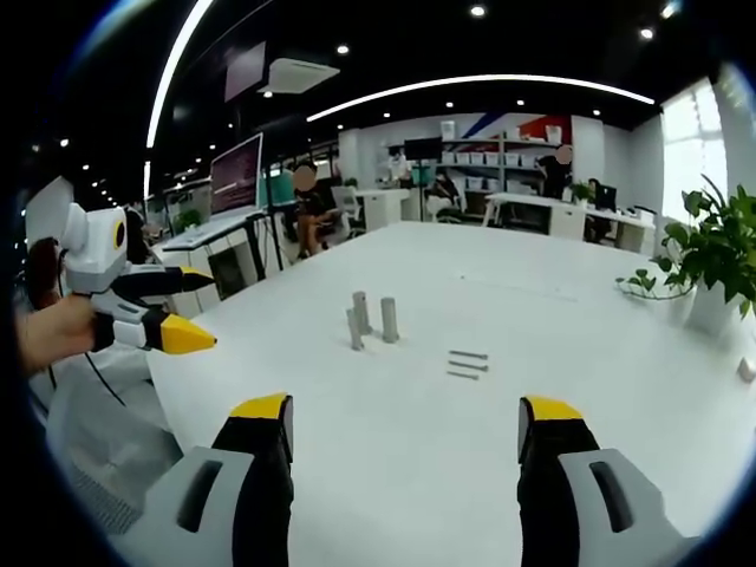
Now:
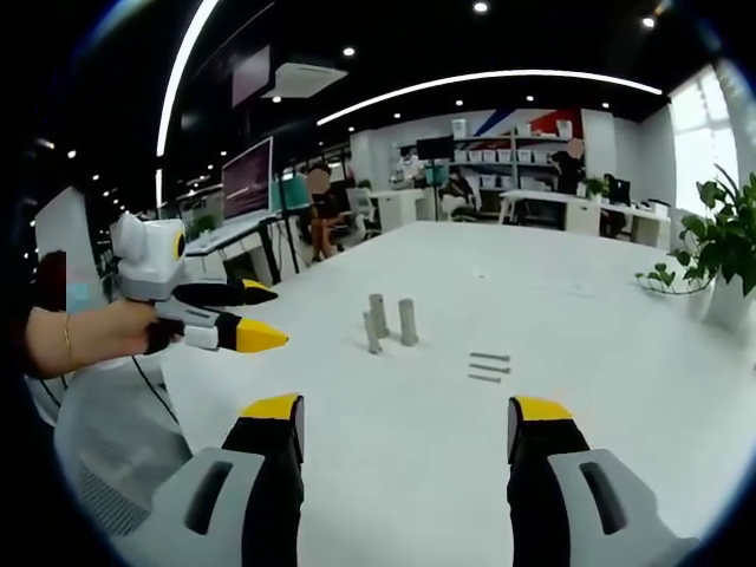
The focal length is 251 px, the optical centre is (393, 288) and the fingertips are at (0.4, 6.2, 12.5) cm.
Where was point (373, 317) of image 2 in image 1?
[356, 314]
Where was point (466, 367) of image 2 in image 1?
[445, 365]
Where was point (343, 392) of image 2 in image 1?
[326, 388]
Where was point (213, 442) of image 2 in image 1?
[203, 441]
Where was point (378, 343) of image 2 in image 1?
[361, 339]
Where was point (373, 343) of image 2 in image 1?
[356, 339]
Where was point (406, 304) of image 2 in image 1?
[388, 302]
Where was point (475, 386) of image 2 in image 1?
[454, 383]
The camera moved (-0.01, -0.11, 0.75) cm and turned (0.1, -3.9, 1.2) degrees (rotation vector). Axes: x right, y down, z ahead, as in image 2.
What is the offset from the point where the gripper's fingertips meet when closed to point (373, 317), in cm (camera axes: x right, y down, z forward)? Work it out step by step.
In image 1: (356, 314)
Lens distortion: small
Without the rotation = (356, 314) rotated by (-0.1, 3.9, -1.2) degrees = (374, 315)
Shift in y = 315 − 317 = -2 px, too small to triangulate
Estimated depth ≈ 35.6 cm
Right of the camera = (x − centre x) × depth ÷ focal length = (373 − 393) × 35.6 ÷ 251 = -2.8 cm
Down from the camera = (y − centre y) × depth ÷ focal length = (317 − 288) × 35.6 ÷ 251 = 4.1 cm
From the fingertips = (right, down, depth) − fingertips = (-2.8, 4.1, 35.6) − (0.4, 6.2, 12.5) = (-3.2, -2.1, 23.1) cm
Would closing now pinch that exact spot? no
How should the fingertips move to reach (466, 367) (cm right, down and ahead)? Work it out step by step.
In image 1: (445, 365)
Lens distortion: small
Without the rotation = (445, 365) rotated by (-0.1, 3.9, -1.2) degrees = (465, 365)
Shift in y = 365 − 367 = -2 px, too small to triangulate
Estimated depth ≈ 29.0 cm
Right of the camera ≈ 8.9 cm
Down from the camera ≈ 9.8 cm
From the fingertips = (right, down, depth) − fingertips = (8.9, 9.8, 29.0) − (0.4, 6.2, 12.5) = (8.5, 3.6, 16.5) cm
Would closing now pinch that exact spot? no
